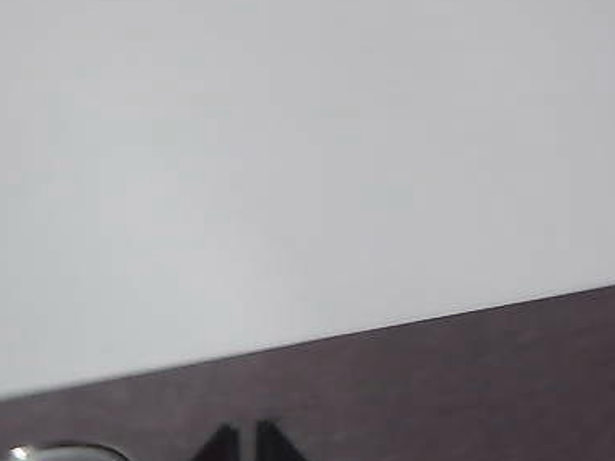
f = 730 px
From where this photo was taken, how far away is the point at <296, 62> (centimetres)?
Roughly 72.2 cm.
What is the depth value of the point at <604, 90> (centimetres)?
That's 70.3 cm.
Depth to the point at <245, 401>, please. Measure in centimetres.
It's about 71.9 cm away.
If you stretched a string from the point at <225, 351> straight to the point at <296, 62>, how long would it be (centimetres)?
About 32.9 cm, straight-line.
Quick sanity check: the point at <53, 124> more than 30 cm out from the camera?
Yes
